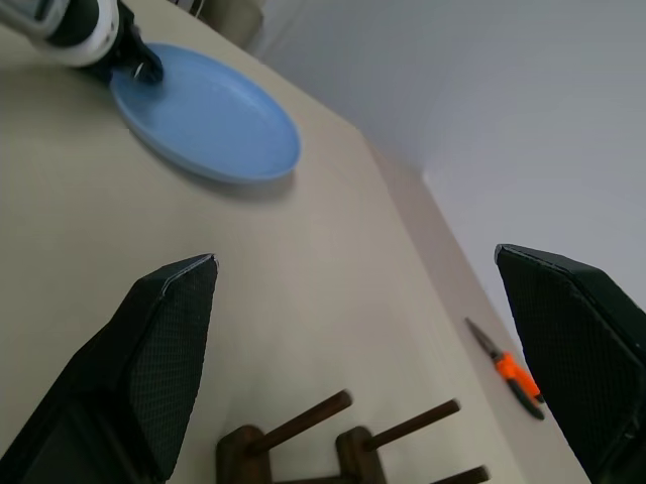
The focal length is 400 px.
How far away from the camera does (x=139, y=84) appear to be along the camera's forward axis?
1.176 feet

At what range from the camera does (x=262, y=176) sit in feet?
1.269

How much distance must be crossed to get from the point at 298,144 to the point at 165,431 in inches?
16.77

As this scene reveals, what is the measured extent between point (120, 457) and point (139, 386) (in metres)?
0.011

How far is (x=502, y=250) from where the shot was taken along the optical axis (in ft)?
0.326

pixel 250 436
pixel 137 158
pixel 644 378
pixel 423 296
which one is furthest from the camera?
pixel 423 296

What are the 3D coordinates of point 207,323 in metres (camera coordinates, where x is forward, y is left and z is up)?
(0.093, 0.026, -0.019)

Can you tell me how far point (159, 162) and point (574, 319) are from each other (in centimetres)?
32.2

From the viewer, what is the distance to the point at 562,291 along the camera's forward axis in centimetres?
7.4

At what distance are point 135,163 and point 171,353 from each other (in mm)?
277

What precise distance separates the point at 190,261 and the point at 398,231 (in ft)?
1.725

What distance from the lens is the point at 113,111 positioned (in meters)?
0.327

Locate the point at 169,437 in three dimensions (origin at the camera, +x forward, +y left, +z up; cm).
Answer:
(7.1, 2.7, -3.5)

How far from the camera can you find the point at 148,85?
37.1 centimetres

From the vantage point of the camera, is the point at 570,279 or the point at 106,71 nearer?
the point at 570,279

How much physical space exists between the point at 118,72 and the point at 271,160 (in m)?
0.169

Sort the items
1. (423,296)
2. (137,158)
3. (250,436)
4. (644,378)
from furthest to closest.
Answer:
1. (423,296)
2. (137,158)
3. (250,436)
4. (644,378)

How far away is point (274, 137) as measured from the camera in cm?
47.6

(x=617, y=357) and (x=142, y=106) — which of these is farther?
(x=142, y=106)

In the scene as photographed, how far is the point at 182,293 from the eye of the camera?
0.078 m

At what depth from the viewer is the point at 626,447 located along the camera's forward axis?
61 mm

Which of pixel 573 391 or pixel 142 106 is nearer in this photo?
pixel 573 391

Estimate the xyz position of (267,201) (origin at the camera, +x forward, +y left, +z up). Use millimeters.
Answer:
(411, 51, 42)
